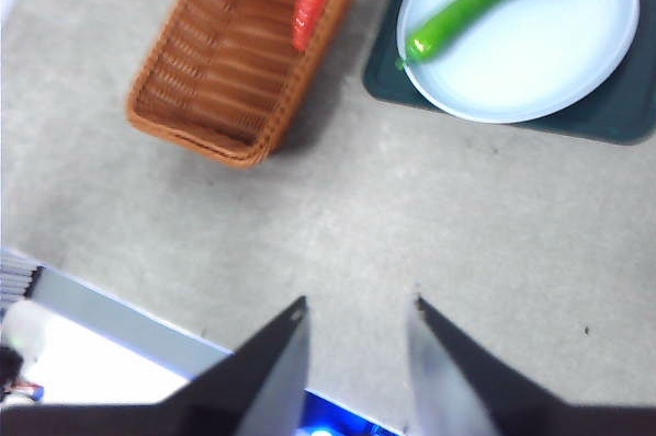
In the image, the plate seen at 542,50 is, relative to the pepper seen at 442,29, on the right.
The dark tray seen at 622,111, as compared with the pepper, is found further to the right in the image.
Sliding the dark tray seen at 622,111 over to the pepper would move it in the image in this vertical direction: up.
